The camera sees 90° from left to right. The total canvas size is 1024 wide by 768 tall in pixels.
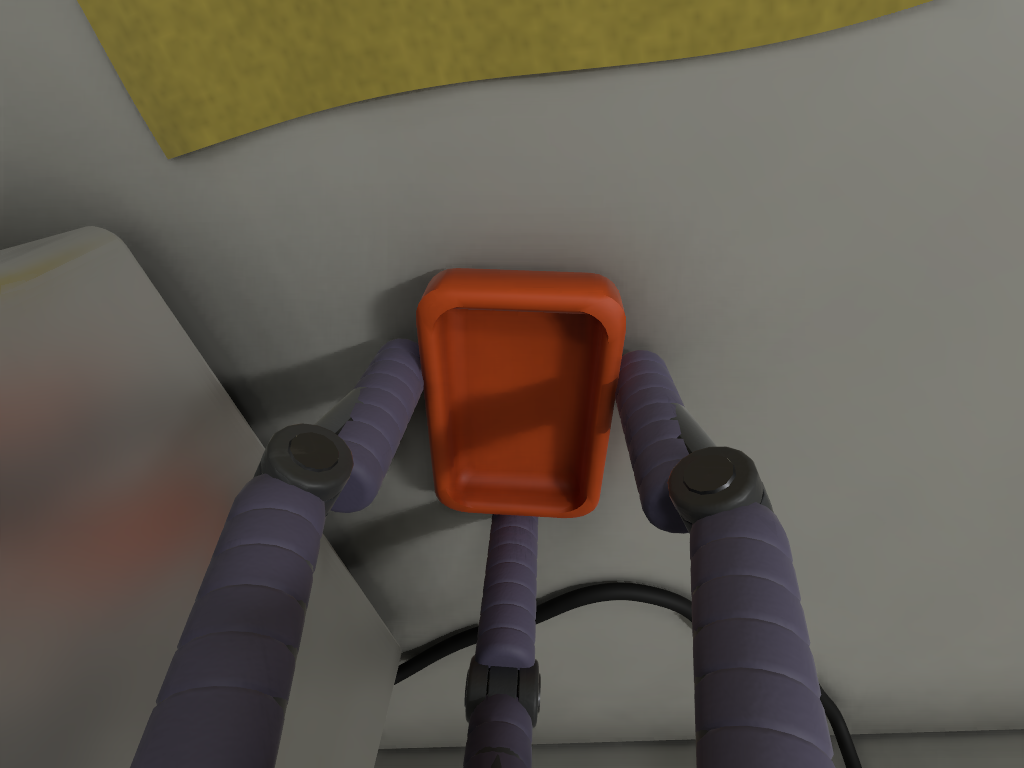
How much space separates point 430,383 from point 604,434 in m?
0.044

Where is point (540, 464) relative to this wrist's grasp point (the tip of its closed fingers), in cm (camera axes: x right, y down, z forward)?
(0.7, 0.7, 1.7)

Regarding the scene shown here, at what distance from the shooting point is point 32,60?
101mm

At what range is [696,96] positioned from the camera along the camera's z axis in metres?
0.098

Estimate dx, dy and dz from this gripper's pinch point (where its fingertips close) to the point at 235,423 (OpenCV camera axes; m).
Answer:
(-0.073, -0.005, 0.004)

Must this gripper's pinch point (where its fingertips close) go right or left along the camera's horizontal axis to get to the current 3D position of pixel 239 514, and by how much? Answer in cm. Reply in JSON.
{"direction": "left", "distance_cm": 4.0}

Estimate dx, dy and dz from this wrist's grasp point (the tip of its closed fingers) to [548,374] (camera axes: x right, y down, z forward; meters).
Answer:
(0.008, -0.018, -0.001)

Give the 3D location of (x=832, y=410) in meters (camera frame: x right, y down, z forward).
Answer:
(0.086, 0.007, 0.137)

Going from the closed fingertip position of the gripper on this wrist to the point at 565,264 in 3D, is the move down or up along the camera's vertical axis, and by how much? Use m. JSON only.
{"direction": "up", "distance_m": 0.043}

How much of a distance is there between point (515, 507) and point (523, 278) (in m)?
0.066

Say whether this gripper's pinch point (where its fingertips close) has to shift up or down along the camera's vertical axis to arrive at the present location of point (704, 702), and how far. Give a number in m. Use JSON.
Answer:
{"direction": "down", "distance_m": 0.021}

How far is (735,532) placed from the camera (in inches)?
2.82

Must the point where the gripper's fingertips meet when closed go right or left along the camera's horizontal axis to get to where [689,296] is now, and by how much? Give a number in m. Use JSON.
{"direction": "right", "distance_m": 0.041}

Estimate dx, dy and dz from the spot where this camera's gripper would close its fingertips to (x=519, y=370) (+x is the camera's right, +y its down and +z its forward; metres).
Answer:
(0.001, -0.019, -0.001)

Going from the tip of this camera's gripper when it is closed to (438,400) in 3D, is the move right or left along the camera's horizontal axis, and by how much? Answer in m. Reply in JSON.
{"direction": "left", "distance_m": 0.019}

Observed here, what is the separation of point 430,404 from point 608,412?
0.043 meters

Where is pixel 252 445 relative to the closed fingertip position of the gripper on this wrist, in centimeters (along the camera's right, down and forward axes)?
(-7.1, 0.1, 0.9)

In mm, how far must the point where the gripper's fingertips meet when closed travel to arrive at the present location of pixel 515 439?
13

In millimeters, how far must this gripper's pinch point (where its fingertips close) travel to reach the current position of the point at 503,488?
24

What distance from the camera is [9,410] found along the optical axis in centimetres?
8.4
